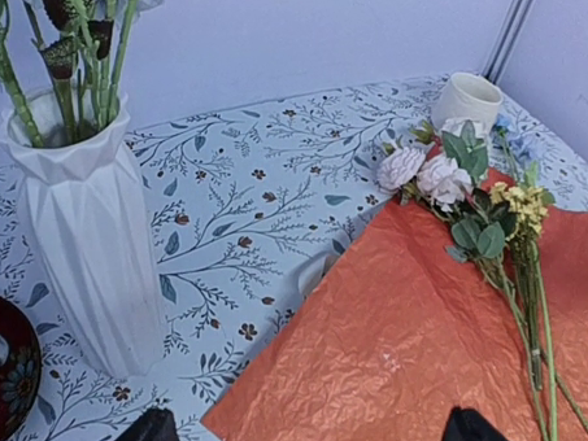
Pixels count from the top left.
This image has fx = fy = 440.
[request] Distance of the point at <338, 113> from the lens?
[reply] Around 65.7 centimetres.
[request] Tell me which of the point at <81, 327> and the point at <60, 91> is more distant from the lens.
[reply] I think the point at <81, 327>.
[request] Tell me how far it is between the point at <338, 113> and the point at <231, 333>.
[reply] About 39.6 centimetres, straight-line.
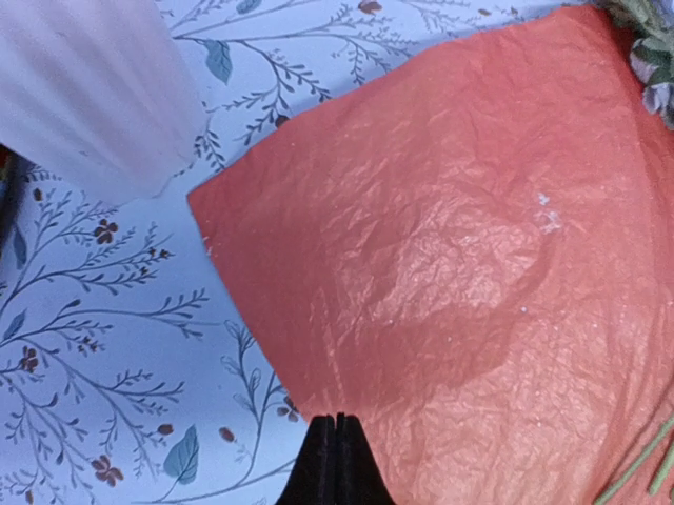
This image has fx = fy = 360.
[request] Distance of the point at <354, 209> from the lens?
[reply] Around 14.8 centimetres.
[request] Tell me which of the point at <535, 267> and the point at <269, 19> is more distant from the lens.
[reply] I think the point at <269, 19>.
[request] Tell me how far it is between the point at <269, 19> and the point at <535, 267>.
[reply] About 20.1 centimetres, straight-line.
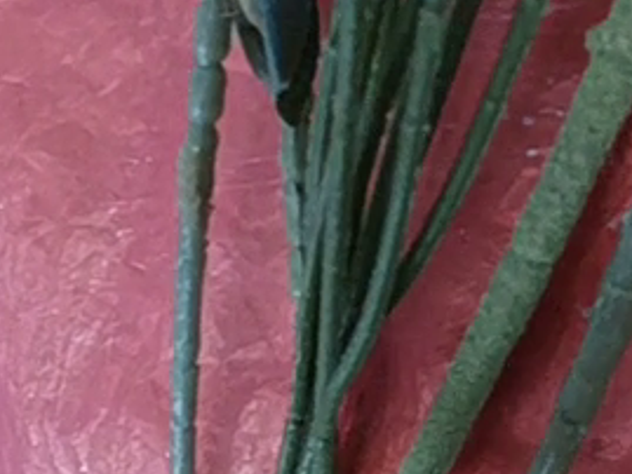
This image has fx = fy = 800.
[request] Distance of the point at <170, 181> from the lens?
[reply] Around 15.0 centimetres.
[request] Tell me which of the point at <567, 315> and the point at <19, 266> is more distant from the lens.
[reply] I think the point at <19, 266>.
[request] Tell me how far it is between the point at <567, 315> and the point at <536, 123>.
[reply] About 2.5 centimetres, straight-line.
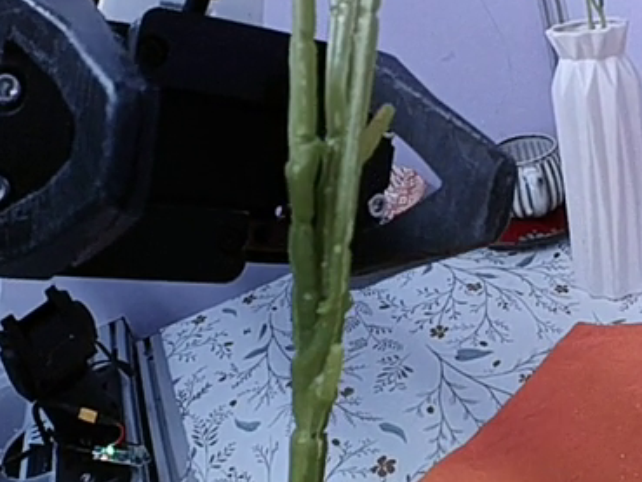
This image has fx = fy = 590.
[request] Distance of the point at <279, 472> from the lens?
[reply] Around 43.1 centimetres.
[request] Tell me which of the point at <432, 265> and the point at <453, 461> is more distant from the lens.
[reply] I think the point at <432, 265>.
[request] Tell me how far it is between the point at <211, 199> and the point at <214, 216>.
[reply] About 0.5 centimetres, straight-line.
